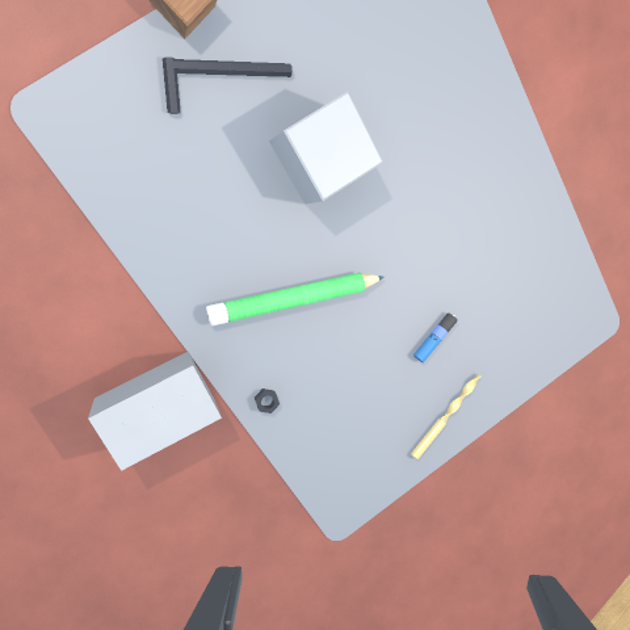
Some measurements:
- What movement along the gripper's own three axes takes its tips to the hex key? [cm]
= 8.9 left, then 12.4 up, then 31.3 forward
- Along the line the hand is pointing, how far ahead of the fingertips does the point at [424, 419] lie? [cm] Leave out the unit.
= 31.5
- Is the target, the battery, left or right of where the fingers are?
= right
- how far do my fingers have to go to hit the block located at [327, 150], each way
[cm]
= 1.6 left, then 7.8 up, then 28.2 forward
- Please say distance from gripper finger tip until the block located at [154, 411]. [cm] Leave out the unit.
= 26.3
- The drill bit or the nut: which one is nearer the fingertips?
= nut
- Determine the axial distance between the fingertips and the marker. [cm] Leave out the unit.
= 29.0
